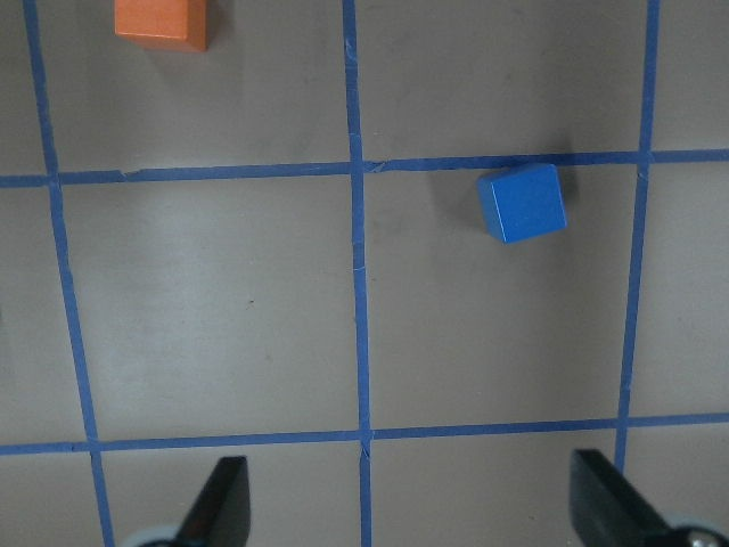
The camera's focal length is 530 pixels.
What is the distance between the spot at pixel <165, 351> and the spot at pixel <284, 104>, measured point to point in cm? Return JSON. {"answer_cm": 23.4}
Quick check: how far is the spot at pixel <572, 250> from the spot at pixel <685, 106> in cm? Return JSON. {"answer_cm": 14.5}
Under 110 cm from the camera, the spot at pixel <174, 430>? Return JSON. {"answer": true}
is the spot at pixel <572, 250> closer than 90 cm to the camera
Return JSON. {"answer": true}
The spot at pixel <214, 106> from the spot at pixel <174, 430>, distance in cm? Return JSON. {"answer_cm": 28.5}
